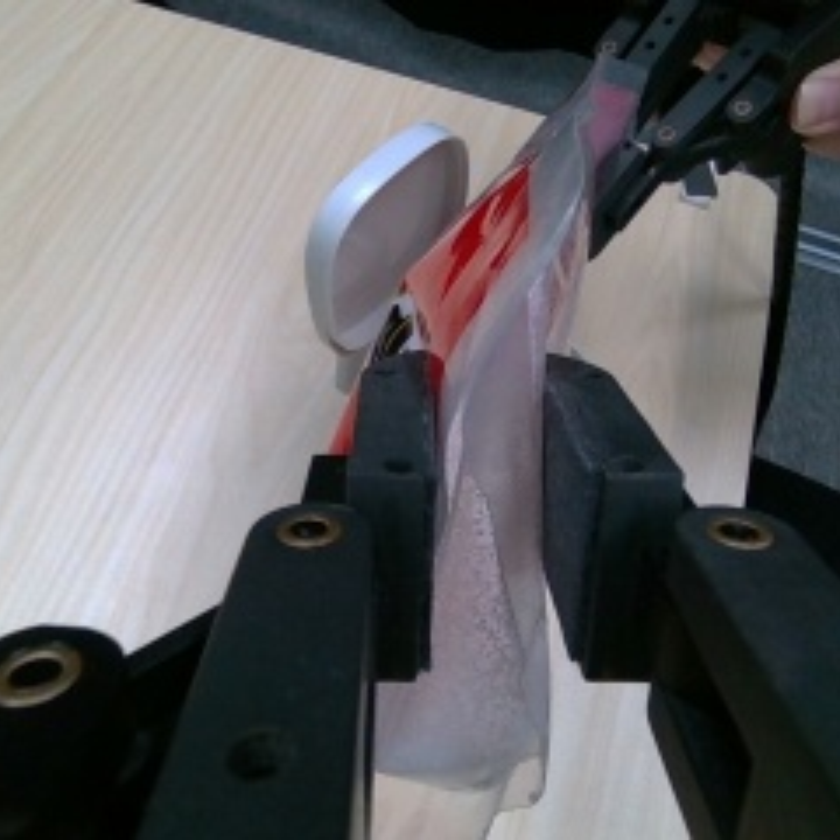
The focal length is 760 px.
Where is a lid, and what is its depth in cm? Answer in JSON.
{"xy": [390, 204], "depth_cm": 25.1}
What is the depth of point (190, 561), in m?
0.357
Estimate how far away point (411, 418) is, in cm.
9.6
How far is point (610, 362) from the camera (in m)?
0.425
